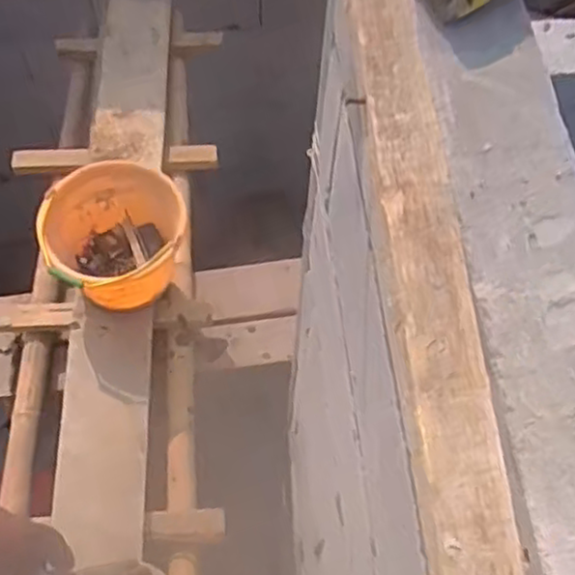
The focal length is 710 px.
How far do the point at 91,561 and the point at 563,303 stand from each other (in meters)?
1.192

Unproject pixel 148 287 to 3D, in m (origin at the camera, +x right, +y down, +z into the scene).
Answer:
(-0.287, 0.001, 1.465)

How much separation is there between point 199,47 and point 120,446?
46.08 inches

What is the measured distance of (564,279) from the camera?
0.349 meters

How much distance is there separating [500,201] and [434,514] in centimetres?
20.6

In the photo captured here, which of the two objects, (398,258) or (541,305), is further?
(541,305)

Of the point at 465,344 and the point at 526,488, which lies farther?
the point at 526,488

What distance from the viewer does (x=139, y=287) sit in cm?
145.4

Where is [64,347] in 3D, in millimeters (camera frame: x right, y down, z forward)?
(-504, 137, 1598)

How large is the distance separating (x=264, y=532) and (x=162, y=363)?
2.082 feet

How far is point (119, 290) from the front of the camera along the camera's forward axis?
1.437 metres

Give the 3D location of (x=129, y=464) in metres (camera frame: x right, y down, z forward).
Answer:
(-0.321, 0.361, 1.432)

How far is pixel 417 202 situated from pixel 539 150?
0.162 metres

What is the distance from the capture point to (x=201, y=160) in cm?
180.2

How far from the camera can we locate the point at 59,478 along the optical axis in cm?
142.9

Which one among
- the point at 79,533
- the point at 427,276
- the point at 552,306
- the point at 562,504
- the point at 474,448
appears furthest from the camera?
the point at 79,533

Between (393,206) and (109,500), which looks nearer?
(393,206)

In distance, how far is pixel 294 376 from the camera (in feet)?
4.887

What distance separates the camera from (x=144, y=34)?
75.33 inches

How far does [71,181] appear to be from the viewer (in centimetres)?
151.9

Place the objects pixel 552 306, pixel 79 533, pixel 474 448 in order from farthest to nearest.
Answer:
pixel 79 533 → pixel 552 306 → pixel 474 448

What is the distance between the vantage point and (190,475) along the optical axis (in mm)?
1511
